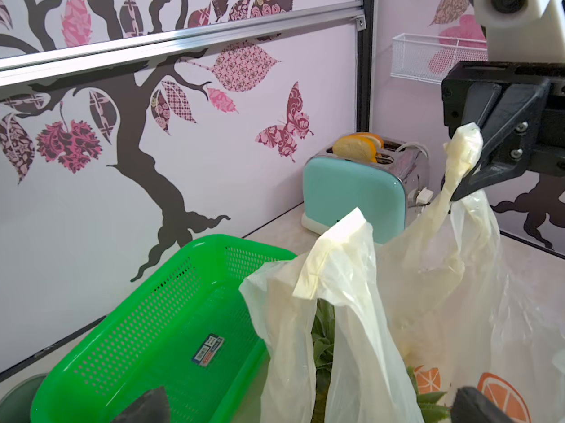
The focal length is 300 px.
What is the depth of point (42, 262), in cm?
53.0
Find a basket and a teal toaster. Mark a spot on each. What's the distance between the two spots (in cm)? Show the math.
Basket: pixel (184, 311), depth ≈ 58.4 cm
Teal toaster: pixel (379, 188), depth ≈ 58.3 cm
Offset in the image plane ≈ 43.9 cm
Depth offset = 58.4 - 58.3 = 0.1 cm
Straight-line distance = √(offset in the image plane² + depth offset²) = √(43.9² + 0.1²) = 43.9 cm
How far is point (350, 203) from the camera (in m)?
0.639
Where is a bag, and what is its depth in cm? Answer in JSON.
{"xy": [472, 289], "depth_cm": 24.6}
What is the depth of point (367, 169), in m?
0.585
